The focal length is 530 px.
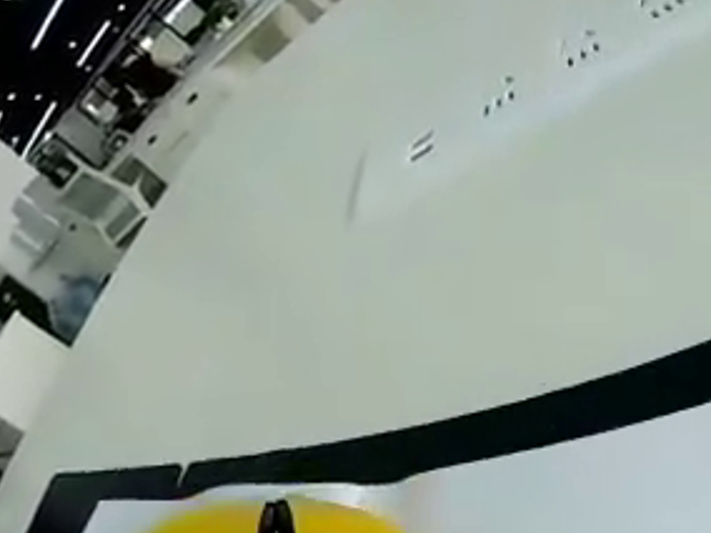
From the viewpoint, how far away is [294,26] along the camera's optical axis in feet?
9.163

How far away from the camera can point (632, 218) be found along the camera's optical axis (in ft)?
0.405

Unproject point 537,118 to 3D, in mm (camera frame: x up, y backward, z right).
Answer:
(53, -182, 68)

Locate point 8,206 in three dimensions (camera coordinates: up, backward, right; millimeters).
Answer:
(513, -3653, -2820)

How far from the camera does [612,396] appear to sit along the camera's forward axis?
0.320ft

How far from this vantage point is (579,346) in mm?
113

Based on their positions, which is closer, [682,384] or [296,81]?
[682,384]

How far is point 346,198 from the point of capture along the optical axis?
0.254 metres

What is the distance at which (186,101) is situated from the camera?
7.724 feet

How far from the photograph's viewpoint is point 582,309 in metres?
0.119

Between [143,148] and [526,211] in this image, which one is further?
[143,148]

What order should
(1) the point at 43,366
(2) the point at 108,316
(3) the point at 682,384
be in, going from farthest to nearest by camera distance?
(1) the point at 43,366
(2) the point at 108,316
(3) the point at 682,384

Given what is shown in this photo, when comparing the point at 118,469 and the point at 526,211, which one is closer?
the point at 526,211

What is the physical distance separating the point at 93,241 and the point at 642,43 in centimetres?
352.6

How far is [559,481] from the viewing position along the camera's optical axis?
0.082 meters

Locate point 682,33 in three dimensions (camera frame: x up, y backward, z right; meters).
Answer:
(0.079, -0.146, 0.118)

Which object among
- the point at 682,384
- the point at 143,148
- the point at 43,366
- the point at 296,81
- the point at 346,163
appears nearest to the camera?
the point at 682,384

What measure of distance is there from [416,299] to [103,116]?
5112 millimetres

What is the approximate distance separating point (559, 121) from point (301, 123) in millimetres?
270

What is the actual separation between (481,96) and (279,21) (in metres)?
2.783

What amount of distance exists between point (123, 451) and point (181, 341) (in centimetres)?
7.2

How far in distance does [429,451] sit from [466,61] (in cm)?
20.8

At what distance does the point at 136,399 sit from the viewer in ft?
0.921
